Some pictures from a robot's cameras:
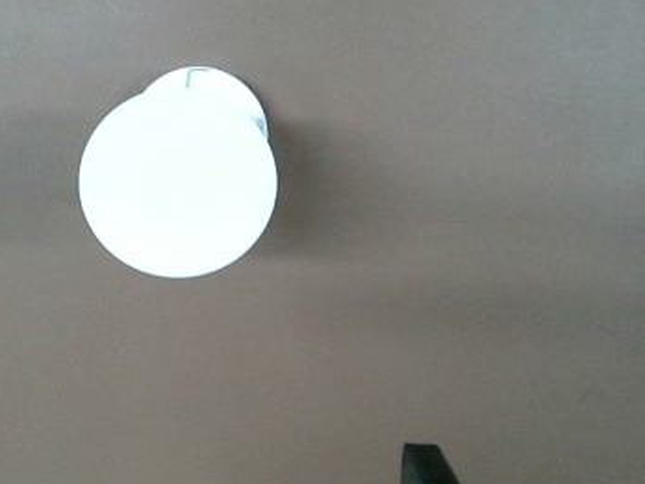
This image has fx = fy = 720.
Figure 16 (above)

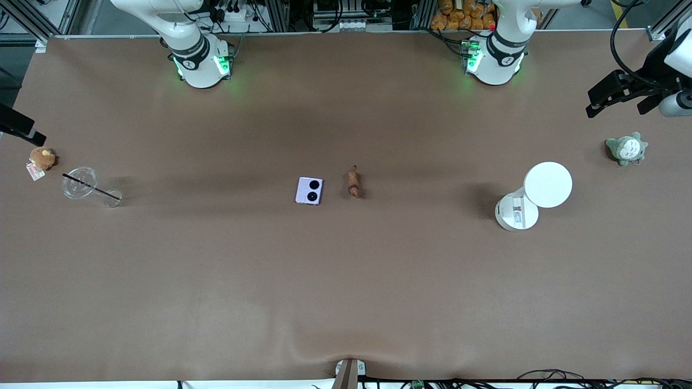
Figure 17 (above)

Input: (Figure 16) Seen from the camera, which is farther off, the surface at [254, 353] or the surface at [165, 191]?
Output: the surface at [254, 353]
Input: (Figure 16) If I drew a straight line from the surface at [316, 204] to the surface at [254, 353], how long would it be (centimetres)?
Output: approx. 15.0 centimetres
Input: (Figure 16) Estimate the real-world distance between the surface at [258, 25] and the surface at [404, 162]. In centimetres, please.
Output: approx. 17.6 centimetres
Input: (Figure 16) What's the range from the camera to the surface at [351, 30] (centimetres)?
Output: approx. 62.0 centimetres
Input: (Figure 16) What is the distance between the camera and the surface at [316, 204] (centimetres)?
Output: approx. 64.8 centimetres
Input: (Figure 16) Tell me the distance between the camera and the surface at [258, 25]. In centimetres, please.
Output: approx. 61.1 centimetres
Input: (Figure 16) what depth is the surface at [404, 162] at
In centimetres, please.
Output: approx. 64.9 centimetres
